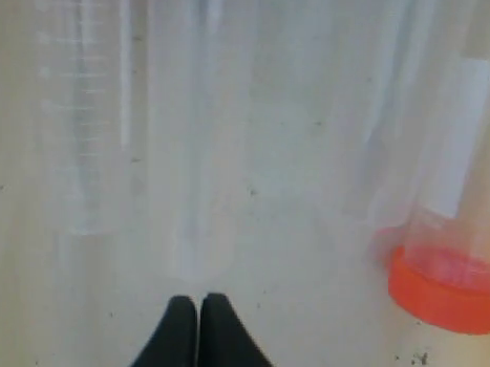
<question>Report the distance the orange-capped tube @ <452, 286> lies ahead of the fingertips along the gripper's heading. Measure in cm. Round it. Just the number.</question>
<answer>3</answer>
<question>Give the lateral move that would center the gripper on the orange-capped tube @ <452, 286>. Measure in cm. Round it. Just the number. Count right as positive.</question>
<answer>7</answer>
